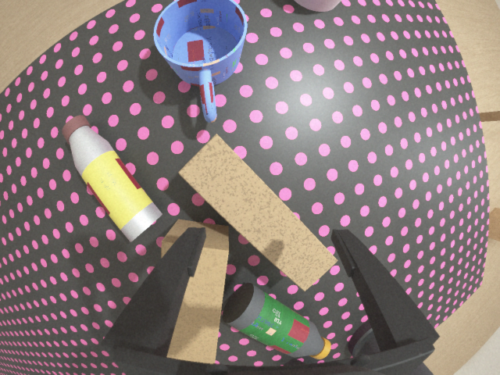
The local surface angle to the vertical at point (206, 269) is 90 deg.
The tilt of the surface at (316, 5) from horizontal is 87 deg.
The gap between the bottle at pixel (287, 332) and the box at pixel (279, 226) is 3 cm.
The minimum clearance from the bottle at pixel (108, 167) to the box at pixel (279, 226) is 5 cm.
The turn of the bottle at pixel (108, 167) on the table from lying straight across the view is 52 deg.
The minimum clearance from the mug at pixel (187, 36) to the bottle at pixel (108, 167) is 9 cm.
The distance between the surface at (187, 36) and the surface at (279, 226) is 20 cm.
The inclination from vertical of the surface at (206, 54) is 90 deg.
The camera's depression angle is 81 deg.
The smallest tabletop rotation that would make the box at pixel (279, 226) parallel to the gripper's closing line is 45 deg.
